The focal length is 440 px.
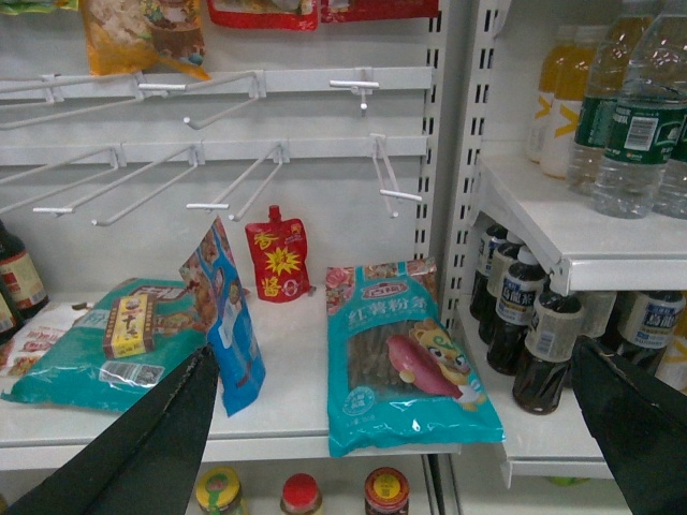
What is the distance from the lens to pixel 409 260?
81.4 centimetres

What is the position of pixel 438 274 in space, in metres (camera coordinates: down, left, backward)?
(0.010, -0.173, -0.864)

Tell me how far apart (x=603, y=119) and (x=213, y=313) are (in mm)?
489

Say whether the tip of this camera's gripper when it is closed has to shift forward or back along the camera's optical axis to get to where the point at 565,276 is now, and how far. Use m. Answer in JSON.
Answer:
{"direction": "forward", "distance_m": 0.305}

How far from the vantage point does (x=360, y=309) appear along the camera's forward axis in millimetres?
693

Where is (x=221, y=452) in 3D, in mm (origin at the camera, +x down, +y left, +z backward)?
(224, 159, -526)

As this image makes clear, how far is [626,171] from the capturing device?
45.1 cm

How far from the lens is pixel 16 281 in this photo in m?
0.700

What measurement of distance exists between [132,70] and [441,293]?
2.116ft

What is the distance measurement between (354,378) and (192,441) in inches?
19.67

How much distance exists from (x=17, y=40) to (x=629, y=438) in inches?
31.81

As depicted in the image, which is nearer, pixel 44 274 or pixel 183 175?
pixel 183 175

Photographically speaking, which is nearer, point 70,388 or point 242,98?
point 70,388

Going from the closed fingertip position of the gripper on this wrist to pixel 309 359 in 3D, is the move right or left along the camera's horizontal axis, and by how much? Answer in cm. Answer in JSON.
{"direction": "left", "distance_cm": 7.1}

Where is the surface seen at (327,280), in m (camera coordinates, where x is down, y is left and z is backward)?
(0.021, 0.043, -0.788)

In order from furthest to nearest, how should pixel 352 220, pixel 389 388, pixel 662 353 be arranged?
pixel 352 220, pixel 662 353, pixel 389 388

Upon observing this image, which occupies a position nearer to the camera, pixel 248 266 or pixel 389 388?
pixel 389 388

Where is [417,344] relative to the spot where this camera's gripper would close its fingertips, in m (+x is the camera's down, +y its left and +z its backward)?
(0.082, -0.081, -0.494)

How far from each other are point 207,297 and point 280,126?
0.325 metres

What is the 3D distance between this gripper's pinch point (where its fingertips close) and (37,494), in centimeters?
6.7

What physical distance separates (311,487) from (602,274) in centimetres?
52.9

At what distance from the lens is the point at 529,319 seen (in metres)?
0.615

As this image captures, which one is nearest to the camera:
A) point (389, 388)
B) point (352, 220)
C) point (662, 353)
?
point (389, 388)

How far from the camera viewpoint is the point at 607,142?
1.515ft

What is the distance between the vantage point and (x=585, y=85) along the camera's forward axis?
52.6 cm

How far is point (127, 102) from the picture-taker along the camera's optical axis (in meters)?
0.617

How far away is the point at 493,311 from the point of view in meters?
0.704
